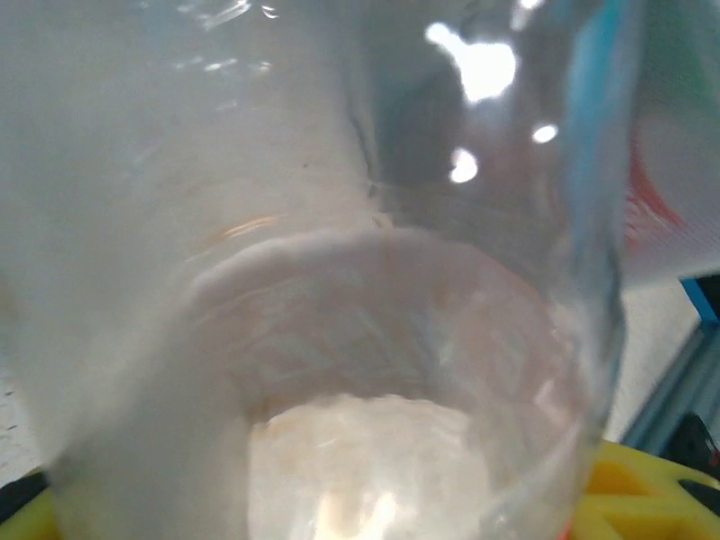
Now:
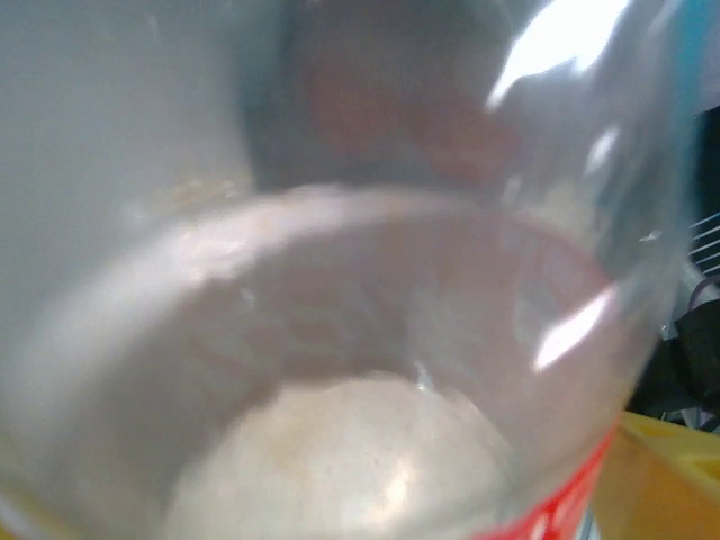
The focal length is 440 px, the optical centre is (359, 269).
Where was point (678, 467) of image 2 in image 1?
on the gripper
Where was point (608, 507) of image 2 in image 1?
on the gripper
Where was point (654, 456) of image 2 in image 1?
on the gripper
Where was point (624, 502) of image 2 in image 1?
on the gripper
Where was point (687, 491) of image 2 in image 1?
on the gripper
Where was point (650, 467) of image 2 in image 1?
on the gripper
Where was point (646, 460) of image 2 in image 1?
on the gripper
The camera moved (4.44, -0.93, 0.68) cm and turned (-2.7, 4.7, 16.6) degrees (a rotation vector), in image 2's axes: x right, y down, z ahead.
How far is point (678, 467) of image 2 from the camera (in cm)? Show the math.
In image 1: it moves with the camera, so can't triangulate
Depth by eye ≈ 6.5 cm
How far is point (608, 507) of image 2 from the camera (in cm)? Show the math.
In image 1: it moves with the camera, so can't triangulate
Depth by eye ≈ 8.1 cm
